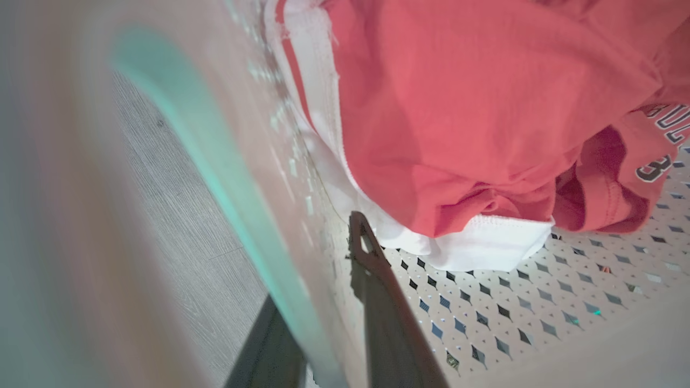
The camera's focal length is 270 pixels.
Find the distance between point (174, 223) and point (204, 234). I need it in inches. Just the number.
=> 2.0
Compared with point (158, 187), is point (190, 275) closer to the camera? Answer yes or no.
=> no
Camera-to-point (178, 182) range? I need it in inches. Just the number.
=> 16.4
